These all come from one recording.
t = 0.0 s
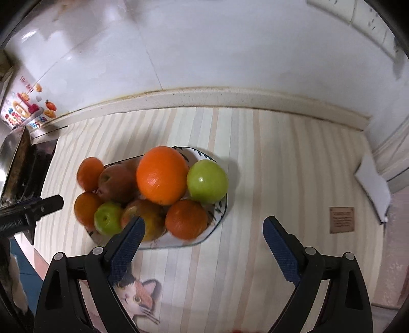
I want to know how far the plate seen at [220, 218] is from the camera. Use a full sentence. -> As far as I can tell, the plate seen at [220, 218] is 20.9 centimeters from the camera.
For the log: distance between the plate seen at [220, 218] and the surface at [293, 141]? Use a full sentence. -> In the real scene, the plate seen at [220, 218] and the surface at [293, 141] are separated by 20.5 centimeters, point to point.
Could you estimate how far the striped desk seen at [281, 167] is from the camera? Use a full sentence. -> The striped desk seen at [281, 167] lies at roughly 25.4 centimeters from the camera.
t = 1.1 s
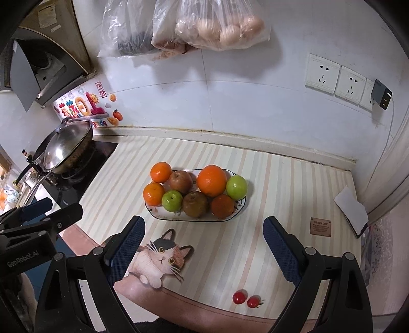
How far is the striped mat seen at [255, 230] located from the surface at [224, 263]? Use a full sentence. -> As the crow flies, the striped mat seen at [255, 230] to the surface at [224, 263] is 11.1 centimeters.
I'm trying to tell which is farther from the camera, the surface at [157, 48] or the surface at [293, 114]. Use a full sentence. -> Of the surface at [157, 48] and the surface at [293, 114], the camera is farther from the surface at [293, 114].
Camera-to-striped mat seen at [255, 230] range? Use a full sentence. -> From where the picture was taken, the striped mat seen at [255, 230] is about 35.4 centimeters away.
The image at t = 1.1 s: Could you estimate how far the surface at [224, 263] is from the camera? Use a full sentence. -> The surface at [224, 263] lies at roughly 31.7 centimeters from the camera.
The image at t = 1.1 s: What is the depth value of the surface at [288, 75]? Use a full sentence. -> The camera depth at the surface at [288, 75] is 28.7 centimeters.
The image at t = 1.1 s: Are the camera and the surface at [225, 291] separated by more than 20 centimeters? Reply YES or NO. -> YES.
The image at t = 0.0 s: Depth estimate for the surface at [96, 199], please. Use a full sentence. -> The distance from the camera to the surface at [96, 199] is 22.2 centimeters.
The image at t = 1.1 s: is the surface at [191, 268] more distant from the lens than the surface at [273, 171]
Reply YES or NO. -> NO.
